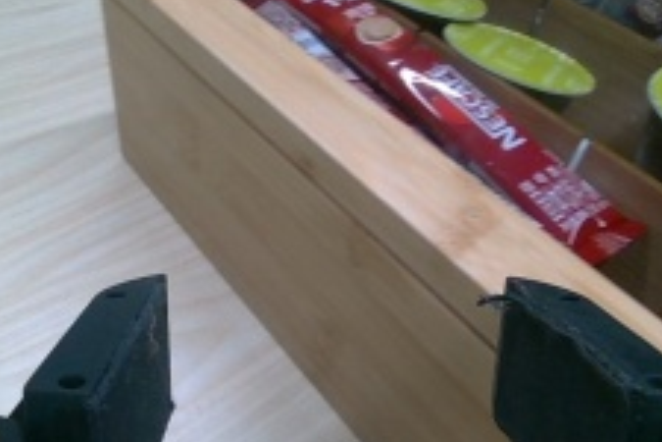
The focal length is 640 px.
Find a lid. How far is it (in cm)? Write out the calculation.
Position in the image: (495, 48)
Opposite edges: (445, 29), (592, 88)
Apparent size = √((592 − 445)² + (88 − 29)²) = 158 px
Physical size ≈ 5.3 cm
Distance = focal length × physical size ÷ apparent size = 640 × 5.3 ÷ 158 = 21.5 cm
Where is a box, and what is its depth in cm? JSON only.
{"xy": [357, 240], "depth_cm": 15.4}
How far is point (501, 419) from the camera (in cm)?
10.0
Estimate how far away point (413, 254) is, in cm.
13.9
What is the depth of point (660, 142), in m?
0.187
